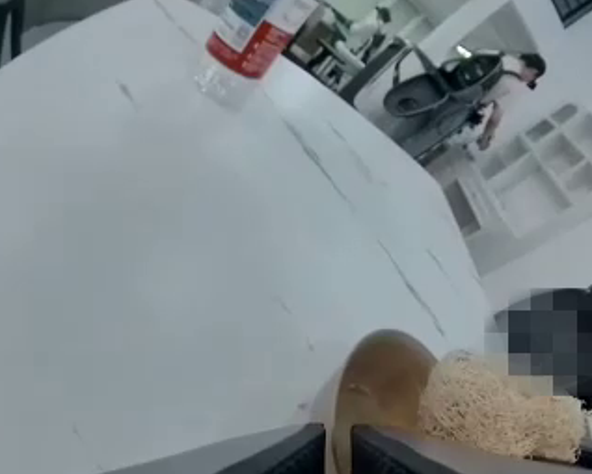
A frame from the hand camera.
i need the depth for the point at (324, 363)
16.9 cm

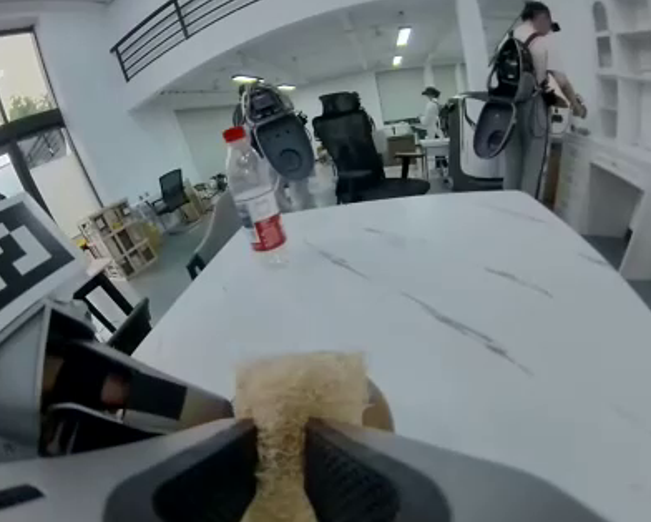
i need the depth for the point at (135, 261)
265.1 cm

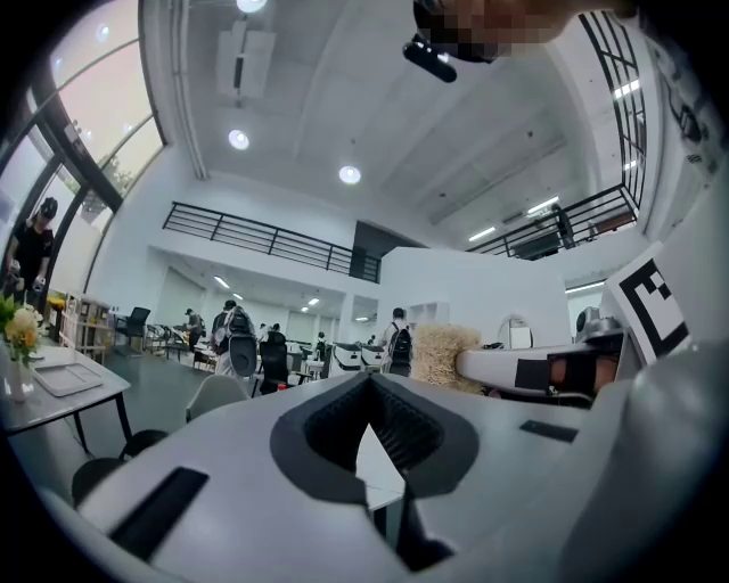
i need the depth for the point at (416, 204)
533.5 cm

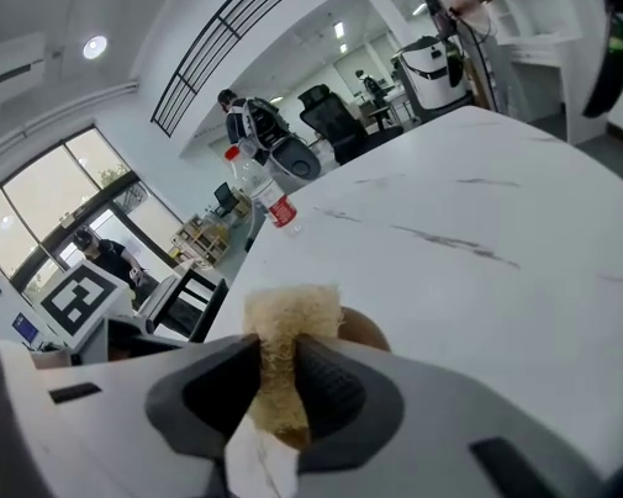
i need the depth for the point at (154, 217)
328.4 cm

